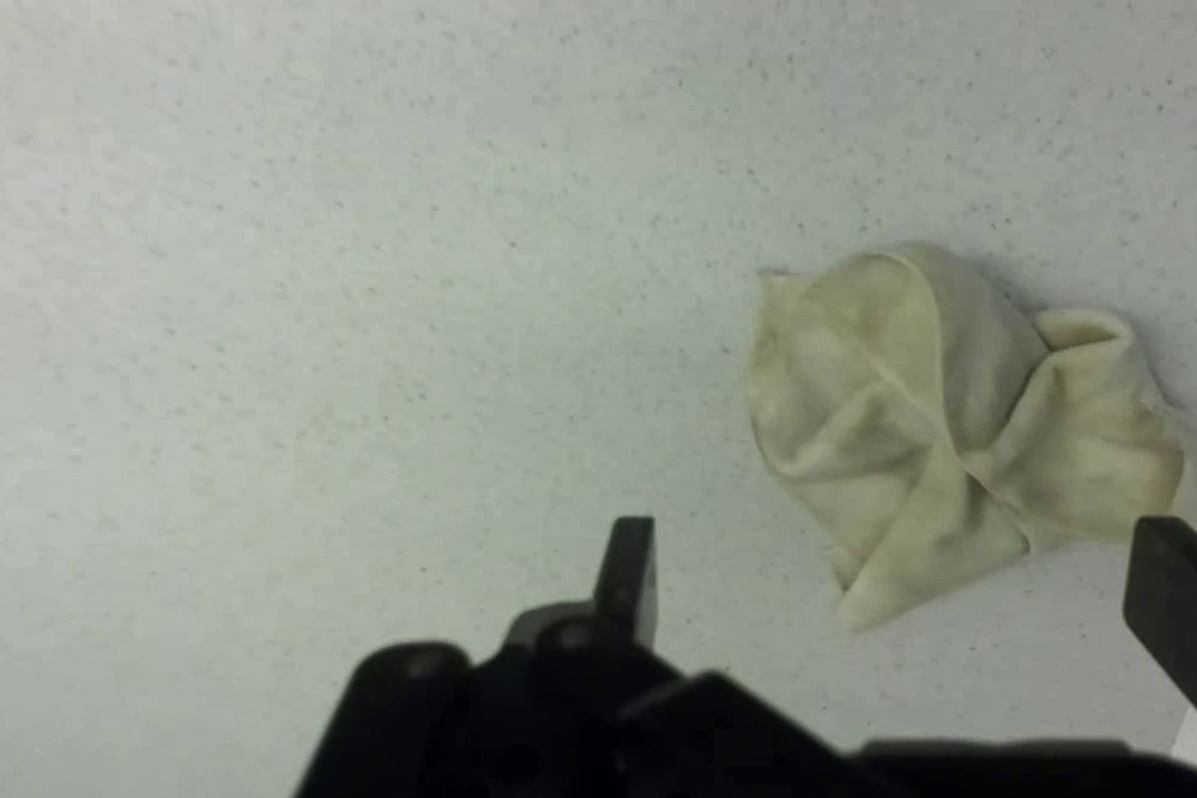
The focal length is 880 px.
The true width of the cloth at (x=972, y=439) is 0.154 m.
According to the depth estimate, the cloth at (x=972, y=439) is 0.331 m from the camera.
